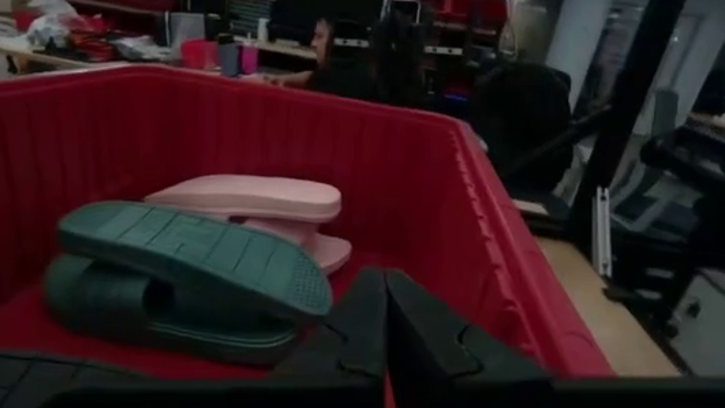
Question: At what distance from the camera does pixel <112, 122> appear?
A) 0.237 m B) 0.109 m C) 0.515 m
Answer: C)

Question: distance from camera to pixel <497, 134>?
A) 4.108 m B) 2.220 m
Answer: B)

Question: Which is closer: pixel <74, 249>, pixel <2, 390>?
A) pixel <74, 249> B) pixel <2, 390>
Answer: B)

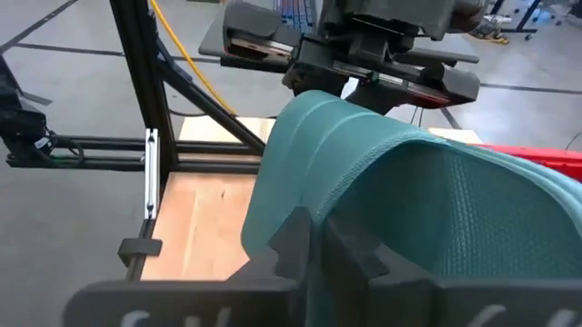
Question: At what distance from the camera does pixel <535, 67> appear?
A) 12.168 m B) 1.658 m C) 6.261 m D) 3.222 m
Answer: D)

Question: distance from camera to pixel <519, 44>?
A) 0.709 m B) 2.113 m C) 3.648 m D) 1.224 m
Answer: C)

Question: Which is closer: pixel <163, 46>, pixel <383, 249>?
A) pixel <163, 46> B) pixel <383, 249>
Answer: B)

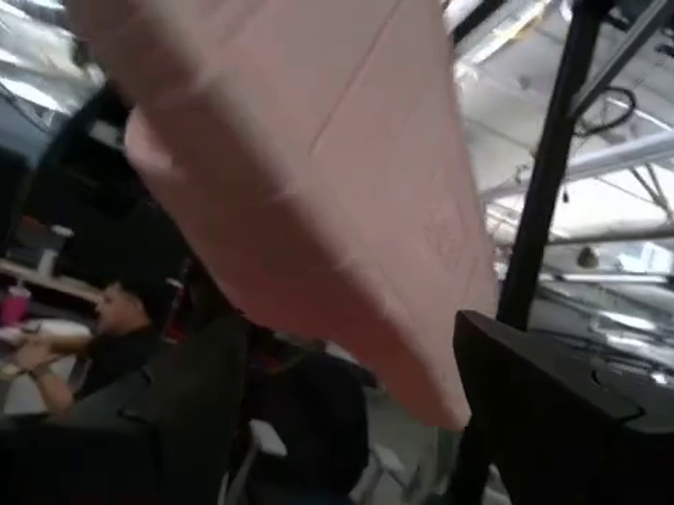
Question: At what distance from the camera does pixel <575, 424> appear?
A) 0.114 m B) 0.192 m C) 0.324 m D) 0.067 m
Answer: D)

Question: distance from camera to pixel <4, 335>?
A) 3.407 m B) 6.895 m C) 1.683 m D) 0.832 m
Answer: C)

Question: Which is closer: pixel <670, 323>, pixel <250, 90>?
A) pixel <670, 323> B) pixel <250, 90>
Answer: B)

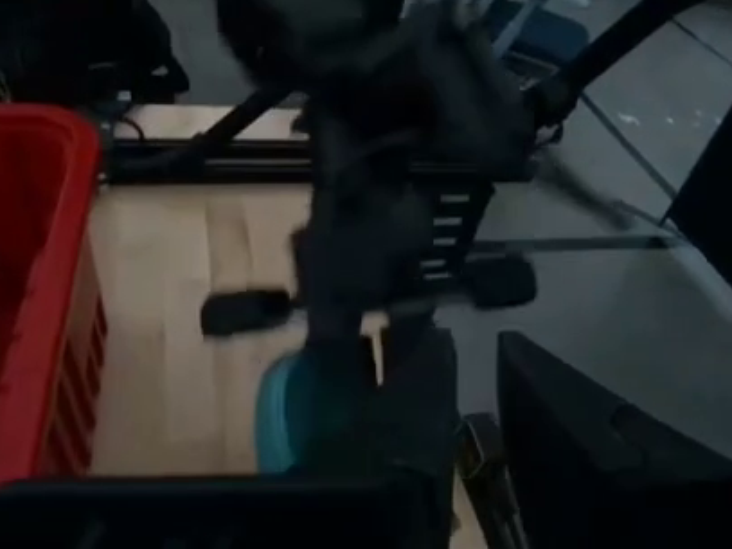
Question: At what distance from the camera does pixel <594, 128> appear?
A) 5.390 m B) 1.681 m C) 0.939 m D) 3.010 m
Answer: D)

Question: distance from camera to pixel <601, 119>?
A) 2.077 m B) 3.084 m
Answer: B)

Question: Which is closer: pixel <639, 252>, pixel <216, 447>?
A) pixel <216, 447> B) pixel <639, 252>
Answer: A)

